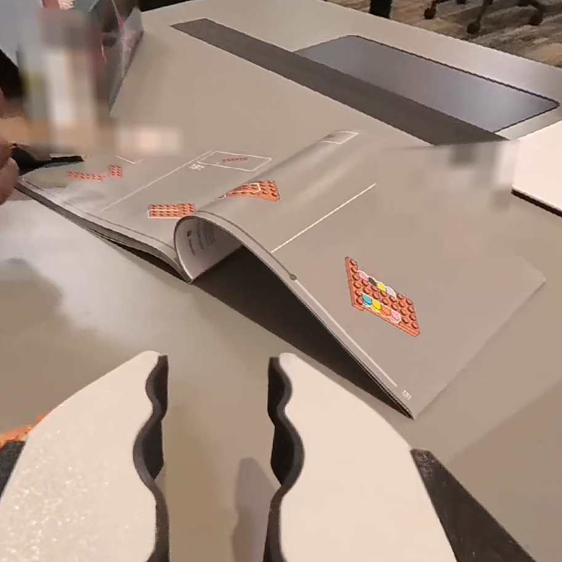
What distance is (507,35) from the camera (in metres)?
3.55

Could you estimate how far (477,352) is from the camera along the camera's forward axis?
24.7cm

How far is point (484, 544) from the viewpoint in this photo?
74 millimetres

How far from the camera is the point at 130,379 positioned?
0.11 metres

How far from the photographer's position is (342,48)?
23.64 inches

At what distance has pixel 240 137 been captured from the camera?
1.430 ft

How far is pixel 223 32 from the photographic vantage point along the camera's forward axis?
65.5 centimetres

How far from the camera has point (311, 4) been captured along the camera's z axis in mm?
741
